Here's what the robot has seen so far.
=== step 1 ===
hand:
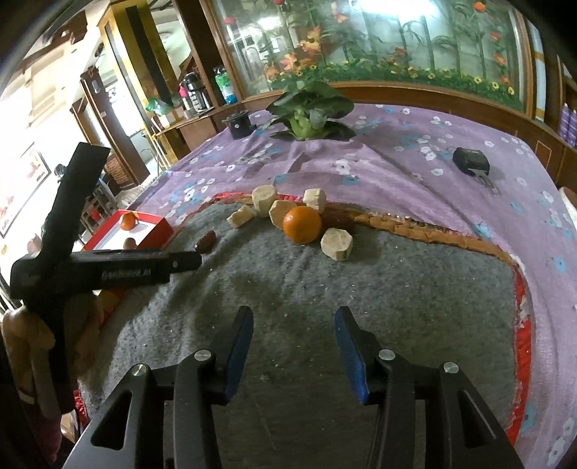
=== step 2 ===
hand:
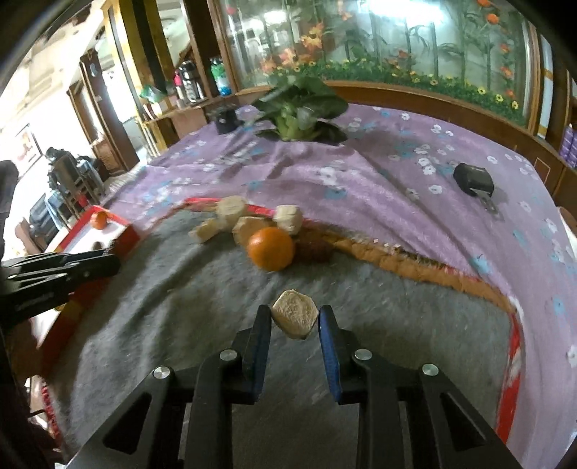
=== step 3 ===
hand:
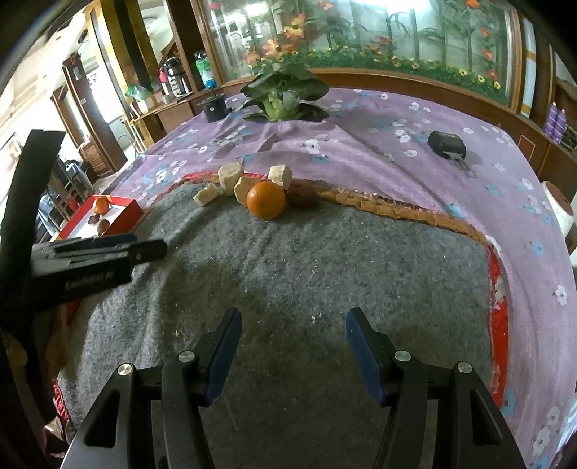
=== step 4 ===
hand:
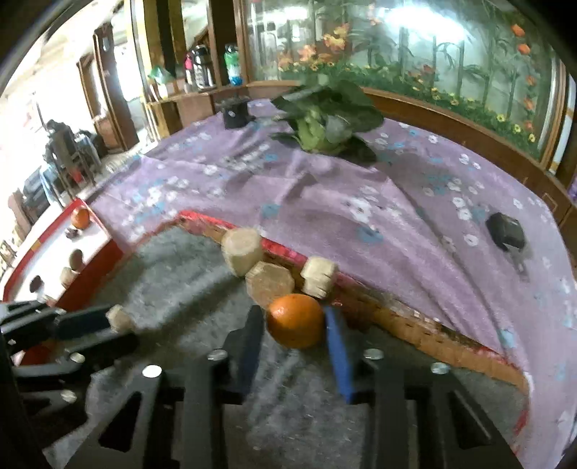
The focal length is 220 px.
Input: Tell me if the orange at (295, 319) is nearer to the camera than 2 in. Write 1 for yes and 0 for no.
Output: 0
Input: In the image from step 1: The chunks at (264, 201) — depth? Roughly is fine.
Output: 8 in
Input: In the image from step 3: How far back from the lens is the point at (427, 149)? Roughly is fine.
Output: 10 in
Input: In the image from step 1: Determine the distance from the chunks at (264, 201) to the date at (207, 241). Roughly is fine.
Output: 3 in
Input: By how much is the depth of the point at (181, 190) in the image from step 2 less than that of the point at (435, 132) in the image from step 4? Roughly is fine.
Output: 19 in
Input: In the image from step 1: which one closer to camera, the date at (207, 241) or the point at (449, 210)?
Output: the point at (449, 210)
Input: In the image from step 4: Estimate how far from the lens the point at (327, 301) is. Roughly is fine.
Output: 6 in
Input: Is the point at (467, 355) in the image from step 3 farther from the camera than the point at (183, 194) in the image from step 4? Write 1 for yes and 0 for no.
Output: 0
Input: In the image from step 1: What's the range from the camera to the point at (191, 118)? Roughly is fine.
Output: 52 in
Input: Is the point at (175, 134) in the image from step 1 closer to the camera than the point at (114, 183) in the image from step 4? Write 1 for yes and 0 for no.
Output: 0
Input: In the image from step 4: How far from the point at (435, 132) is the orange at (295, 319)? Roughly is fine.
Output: 46 in
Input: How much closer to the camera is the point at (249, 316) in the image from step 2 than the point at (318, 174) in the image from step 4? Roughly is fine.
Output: 4 in
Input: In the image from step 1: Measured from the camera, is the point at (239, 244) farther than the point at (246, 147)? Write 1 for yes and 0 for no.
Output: 0
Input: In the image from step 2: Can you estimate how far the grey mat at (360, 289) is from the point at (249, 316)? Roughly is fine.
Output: 3 in
